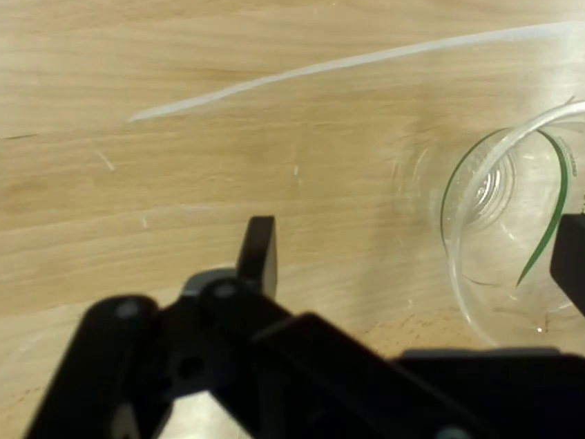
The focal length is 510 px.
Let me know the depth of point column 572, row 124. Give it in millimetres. 270mm
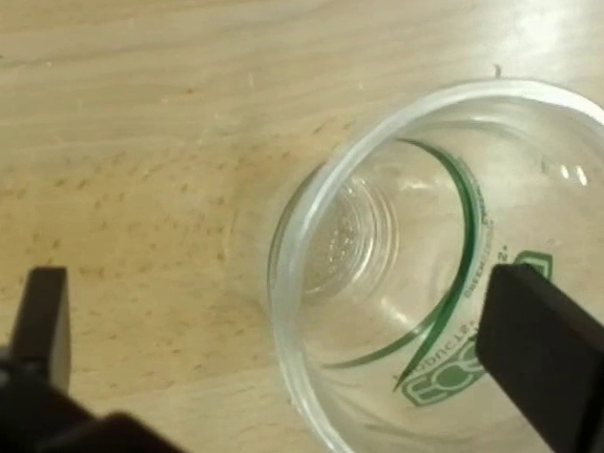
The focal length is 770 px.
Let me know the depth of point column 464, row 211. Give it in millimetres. 289mm
